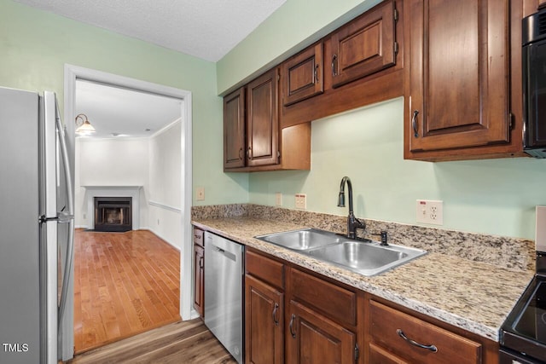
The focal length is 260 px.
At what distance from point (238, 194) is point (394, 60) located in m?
1.91

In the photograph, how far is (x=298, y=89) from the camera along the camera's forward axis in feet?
5.59

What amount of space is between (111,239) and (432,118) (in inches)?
251

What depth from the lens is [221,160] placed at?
2.61 metres

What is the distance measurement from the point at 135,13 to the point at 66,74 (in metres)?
0.65

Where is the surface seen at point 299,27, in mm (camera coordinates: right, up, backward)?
(163, 968, -1622)

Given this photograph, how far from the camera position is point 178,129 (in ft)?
15.9

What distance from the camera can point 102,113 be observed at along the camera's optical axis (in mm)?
4359

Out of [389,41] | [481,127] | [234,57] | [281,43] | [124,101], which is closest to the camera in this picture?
[481,127]

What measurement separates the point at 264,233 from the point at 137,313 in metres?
1.69

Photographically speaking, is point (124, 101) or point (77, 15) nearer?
point (77, 15)

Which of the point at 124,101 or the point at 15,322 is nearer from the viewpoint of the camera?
the point at 15,322

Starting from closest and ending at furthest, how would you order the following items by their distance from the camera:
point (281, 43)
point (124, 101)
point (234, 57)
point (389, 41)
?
point (389, 41) < point (281, 43) < point (234, 57) < point (124, 101)

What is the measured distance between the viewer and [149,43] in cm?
220

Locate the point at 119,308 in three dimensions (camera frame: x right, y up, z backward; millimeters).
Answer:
(-1524, -1257, -2576)

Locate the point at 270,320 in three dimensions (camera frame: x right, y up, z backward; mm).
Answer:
(-17, -768, -1438)

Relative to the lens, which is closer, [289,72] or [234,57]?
[289,72]

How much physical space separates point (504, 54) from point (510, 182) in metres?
0.53

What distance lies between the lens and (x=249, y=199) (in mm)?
2756

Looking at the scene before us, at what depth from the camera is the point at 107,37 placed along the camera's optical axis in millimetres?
2020

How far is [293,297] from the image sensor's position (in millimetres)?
1296

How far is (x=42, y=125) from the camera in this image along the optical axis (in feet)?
3.45

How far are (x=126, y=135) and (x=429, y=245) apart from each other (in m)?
7.09
